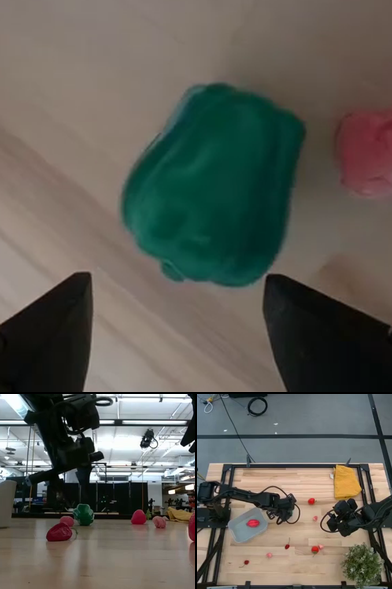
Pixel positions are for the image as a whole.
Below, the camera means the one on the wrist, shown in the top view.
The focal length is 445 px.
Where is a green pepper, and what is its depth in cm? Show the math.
Pixel: (217, 181)
Endpoints: (191, 280), (228, 86)
Apparent size = sqrt((228 - 191)**2 + (280 - 86)**2) = 197 px
Physical size ~ 4.9 cm
Distance = focal length * physical size / apparent size = 445 * 4.9 / 197 = 11.1 cm
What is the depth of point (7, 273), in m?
0.21
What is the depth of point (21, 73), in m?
0.17
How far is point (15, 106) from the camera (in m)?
0.17
